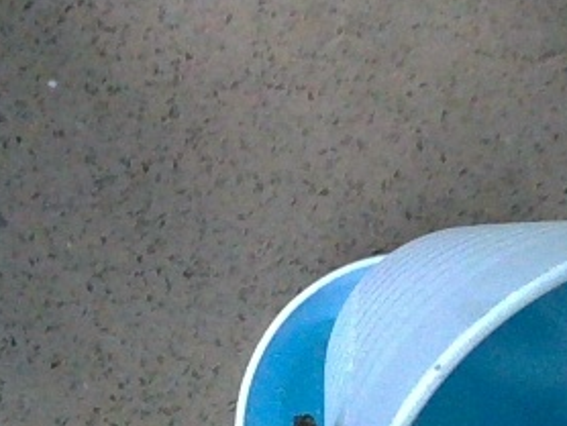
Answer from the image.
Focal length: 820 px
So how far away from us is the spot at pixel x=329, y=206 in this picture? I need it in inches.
10.0 inches or so.
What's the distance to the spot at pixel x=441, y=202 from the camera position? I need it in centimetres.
Roughly 25.7 centimetres from the viewpoint.
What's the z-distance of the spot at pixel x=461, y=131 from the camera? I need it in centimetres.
The camera is 26.1 centimetres from the spot at pixel x=461, y=131.
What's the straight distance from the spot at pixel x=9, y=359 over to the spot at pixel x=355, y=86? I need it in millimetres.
That's roughly 135 millimetres.
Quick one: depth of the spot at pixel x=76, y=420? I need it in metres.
Around 0.235 metres.
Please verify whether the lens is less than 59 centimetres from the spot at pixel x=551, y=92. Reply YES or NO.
YES.
